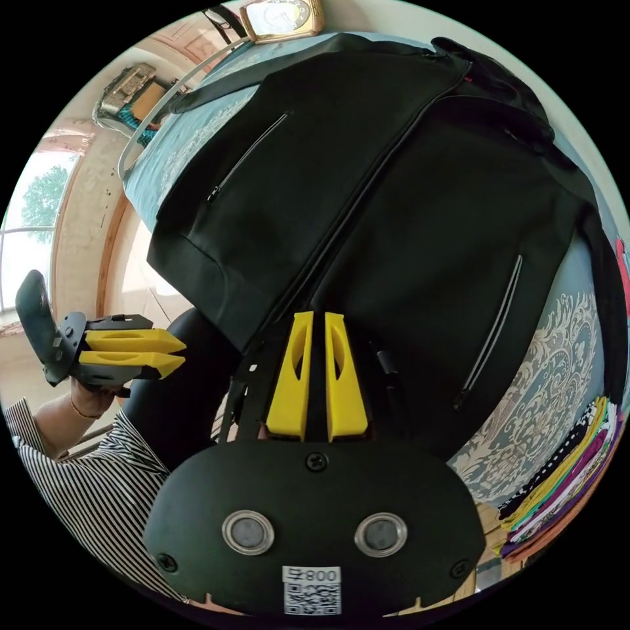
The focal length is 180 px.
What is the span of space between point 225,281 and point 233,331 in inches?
2.33

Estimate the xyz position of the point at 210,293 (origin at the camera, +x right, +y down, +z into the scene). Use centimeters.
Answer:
(-13.0, -3.3, 20.3)

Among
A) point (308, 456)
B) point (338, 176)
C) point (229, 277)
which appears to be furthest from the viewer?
point (229, 277)

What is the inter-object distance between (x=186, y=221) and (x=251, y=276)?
0.142m

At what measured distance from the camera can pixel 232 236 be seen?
180mm

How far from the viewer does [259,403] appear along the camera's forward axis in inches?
2.59

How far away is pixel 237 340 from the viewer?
7.84 inches

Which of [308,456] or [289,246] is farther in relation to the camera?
[289,246]

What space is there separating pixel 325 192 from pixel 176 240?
0.710ft

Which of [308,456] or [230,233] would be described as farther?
[230,233]

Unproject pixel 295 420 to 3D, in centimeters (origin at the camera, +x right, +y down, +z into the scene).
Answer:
(-0.8, 3.6, 6.1)

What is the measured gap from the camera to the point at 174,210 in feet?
0.603

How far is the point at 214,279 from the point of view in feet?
0.652

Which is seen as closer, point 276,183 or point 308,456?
point 308,456

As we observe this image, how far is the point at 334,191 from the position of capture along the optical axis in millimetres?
143

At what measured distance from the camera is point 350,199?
0.141 m

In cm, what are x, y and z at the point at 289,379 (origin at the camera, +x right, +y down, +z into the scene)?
(-1.1, 2.5, 7.6)

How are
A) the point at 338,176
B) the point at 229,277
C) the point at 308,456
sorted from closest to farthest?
the point at 308,456
the point at 338,176
the point at 229,277

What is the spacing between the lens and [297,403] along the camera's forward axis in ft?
0.218

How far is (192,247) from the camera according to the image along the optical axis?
200 mm

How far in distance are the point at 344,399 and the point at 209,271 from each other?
21.3cm

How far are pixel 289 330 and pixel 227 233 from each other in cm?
15.5
